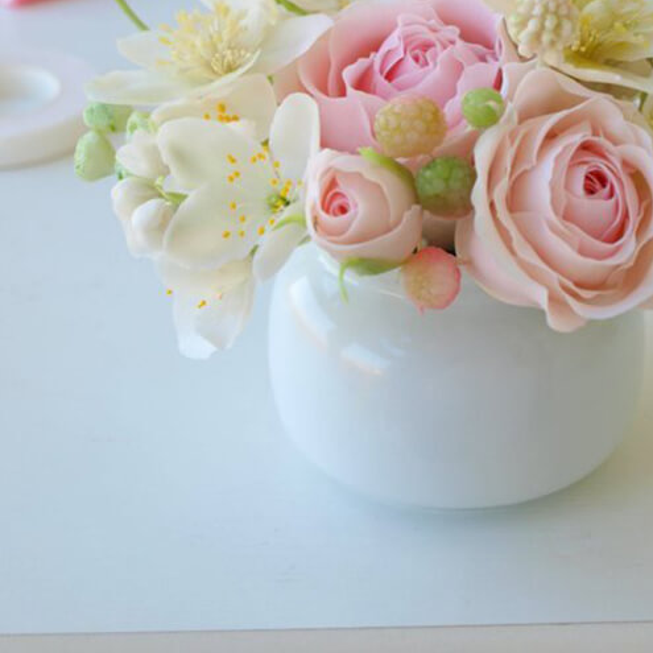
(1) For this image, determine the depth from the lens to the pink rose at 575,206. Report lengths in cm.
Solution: around 55.8 centimeters
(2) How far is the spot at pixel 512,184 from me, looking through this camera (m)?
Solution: around 0.561 meters
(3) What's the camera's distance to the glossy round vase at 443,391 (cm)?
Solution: around 60.5 centimeters
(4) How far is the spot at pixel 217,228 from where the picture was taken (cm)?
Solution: around 58.0 centimeters
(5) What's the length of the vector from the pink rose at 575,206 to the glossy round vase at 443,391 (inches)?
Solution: around 2.8 inches
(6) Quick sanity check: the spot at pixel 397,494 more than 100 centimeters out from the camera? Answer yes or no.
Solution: no
